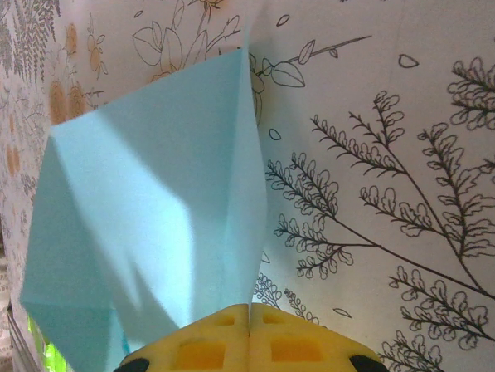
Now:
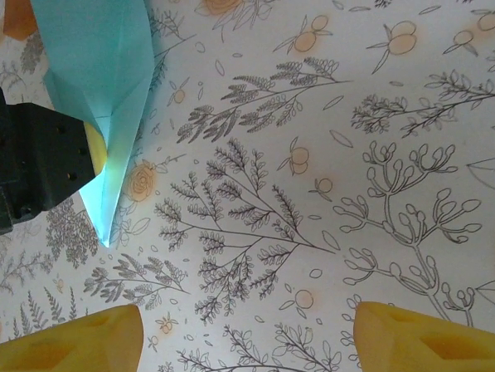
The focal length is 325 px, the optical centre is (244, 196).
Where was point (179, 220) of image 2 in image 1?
[331, 215]
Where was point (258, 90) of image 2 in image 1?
out of view
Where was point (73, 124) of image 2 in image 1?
moved
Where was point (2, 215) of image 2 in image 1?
moved
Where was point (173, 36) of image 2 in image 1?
out of view
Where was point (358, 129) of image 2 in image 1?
out of view
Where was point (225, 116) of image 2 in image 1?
out of view
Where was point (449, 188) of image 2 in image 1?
out of view
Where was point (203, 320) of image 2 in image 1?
out of view
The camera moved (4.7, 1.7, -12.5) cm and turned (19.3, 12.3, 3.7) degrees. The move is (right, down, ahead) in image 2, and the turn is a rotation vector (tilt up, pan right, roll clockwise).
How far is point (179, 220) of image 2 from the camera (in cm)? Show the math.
Match in image 1: (331, 215)
Lens distortion: small
With the camera's turn undone = (331, 215) rotated by (-19.3, -12.3, -3.7) degrees = (267, 325)
Shift in y = 325 - 220 = 105 px
Pixels from centre = 325 - 196 = 129 px
Depth = (focal length * move down - pixels from centre * move ahead) / shift = (325 * 1.7 - 129 * (-12.5)) / 105 = (552.5 - (-1612.5)) / 105 = 2165 / 105 = 20.6 cm
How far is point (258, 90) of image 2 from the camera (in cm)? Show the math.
Match in image 1: out of view, so can't triangulate
Estimated depth ~ 18.0 cm
